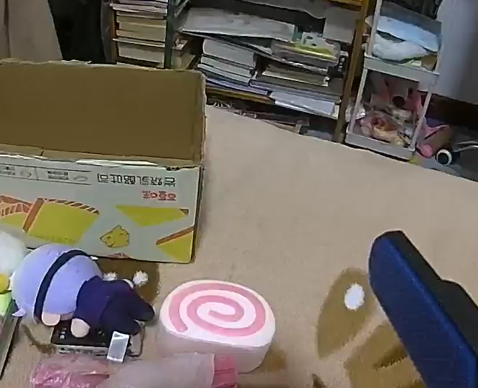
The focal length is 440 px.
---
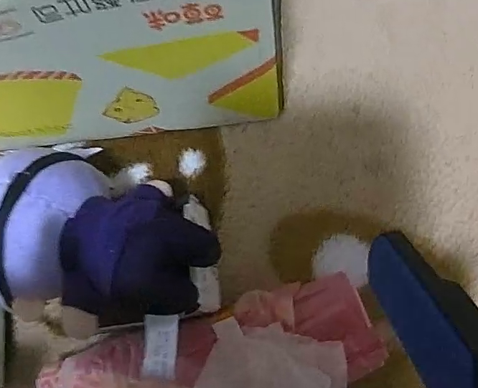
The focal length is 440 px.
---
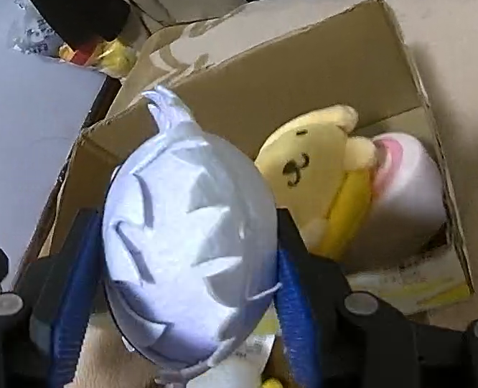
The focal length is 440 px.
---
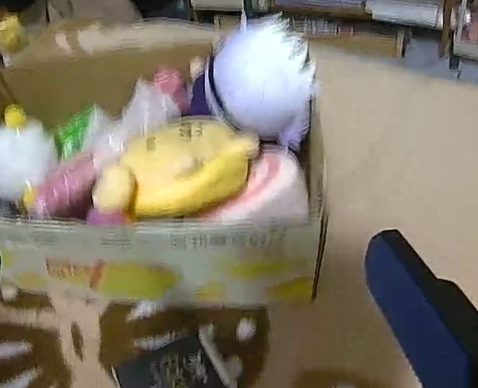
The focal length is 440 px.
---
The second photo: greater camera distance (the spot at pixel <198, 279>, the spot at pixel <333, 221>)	spot at pixel <333, 221>
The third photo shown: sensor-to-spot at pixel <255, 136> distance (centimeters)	32.8
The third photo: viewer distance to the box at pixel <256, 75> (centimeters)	27.2
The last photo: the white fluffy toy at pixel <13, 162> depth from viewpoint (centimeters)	28.9
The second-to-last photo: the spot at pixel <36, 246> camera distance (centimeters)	124.4
